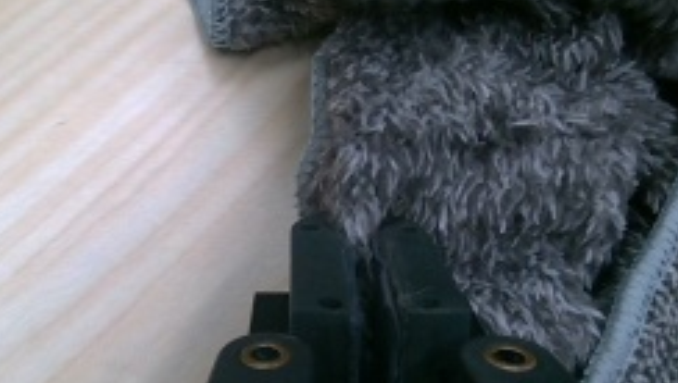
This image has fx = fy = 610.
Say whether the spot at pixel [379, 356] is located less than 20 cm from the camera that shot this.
yes
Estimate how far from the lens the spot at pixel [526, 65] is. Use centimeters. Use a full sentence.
From the lens, the spot at pixel [526, 65] is about 11.6 cm away.
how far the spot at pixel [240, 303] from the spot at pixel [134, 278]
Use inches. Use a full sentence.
In the real scene, the spot at pixel [240, 303] and the spot at pixel [134, 278] are separated by 0.9 in, point to point.
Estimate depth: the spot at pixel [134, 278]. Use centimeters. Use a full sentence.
From the lens, the spot at pixel [134, 278] is about 12.3 cm away.
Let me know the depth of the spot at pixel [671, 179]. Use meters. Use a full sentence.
The spot at pixel [671, 179] has a depth from the camera of 0.120 m.
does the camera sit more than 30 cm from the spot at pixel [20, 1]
no
